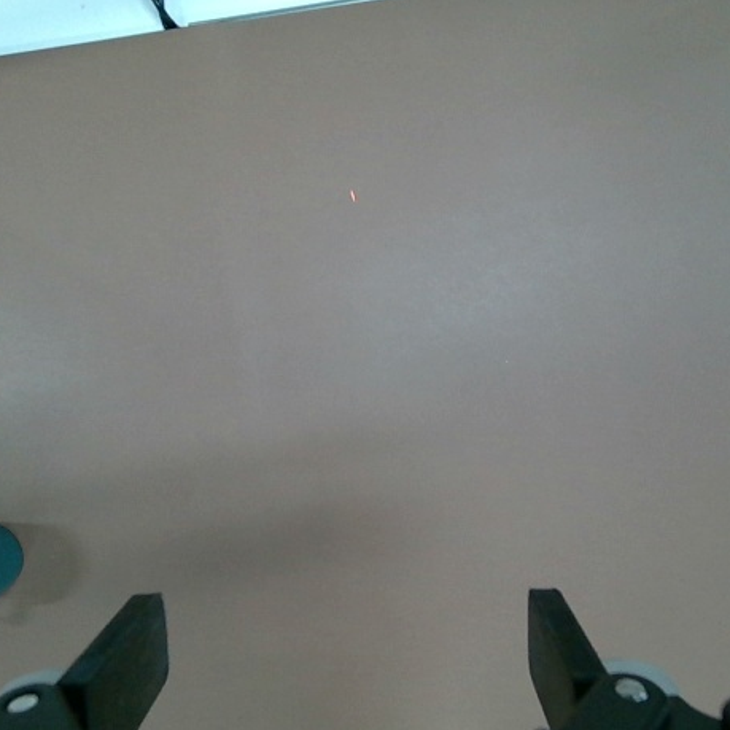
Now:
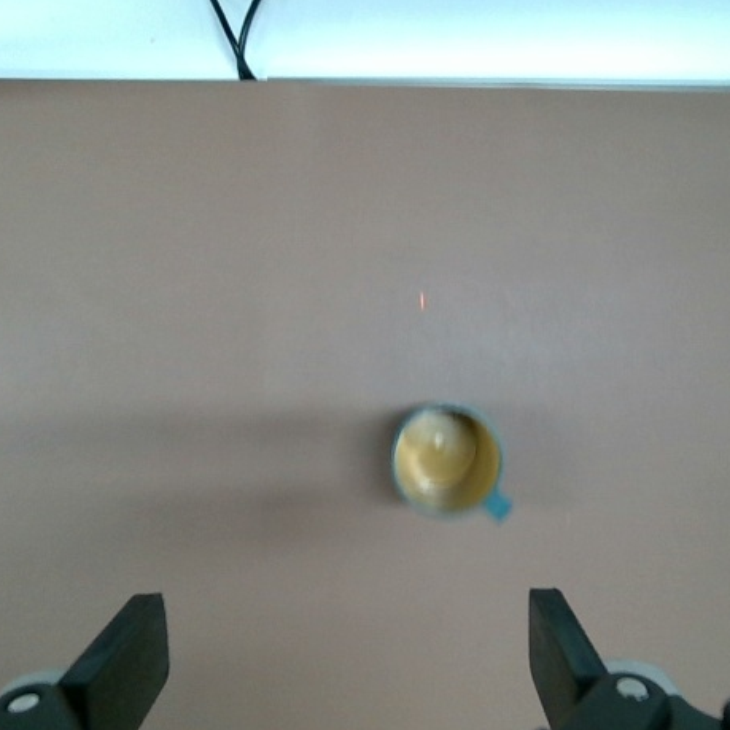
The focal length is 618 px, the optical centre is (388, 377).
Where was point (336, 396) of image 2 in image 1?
[292, 289]
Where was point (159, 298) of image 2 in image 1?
[129, 230]
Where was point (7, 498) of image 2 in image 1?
[31, 420]
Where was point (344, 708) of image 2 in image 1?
[342, 549]
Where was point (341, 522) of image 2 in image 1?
[313, 394]
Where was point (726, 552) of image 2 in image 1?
[642, 368]
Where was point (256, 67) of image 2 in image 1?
[177, 16]
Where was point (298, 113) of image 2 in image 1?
[219, 51]
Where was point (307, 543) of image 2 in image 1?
[288, 416]
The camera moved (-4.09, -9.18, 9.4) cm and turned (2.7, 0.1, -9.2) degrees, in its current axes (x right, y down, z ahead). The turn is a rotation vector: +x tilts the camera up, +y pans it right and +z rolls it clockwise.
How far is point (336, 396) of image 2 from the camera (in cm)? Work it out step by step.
Match in image 1: (292, 289)
Lens distortion: small
With the camera's turn undone = (292, 289) rotated by (-2.7, -0.1, 9.2) degrees = (304, 304)
Shift in y = 304 - 396 = -92 px
Pixels from centre = 304 - 377 = -73 px
Depth = (focal length * move down - pixels from centre * move ahead) / shift = (618 * (-9.18) - (-73) * 9.4) / (-92) = (-5673.24 - (-686.2)) / (-92) = -4987.04 / (-92) = 54.2 cm
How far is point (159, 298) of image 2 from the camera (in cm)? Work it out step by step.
Match in image 1: (129, 230)
Lens distortion: small
With the camera's turn undone = (129, 230) rotated by (-2.7, -0.1, 9.2) degrees = (155, 221)
Shift in y = 221 - 298 = -77 px
Pixels from centre = 221 - 377 = -156 px
Depth = (focal length * move down - pixels from centre * move ahead) / shift = (618 * (-9.18) - (-156) * 9.4) / (-77) = (-5673.24 - (-1466.4)) / (-77) = -4206.84 / (-77) = 54.6 cm
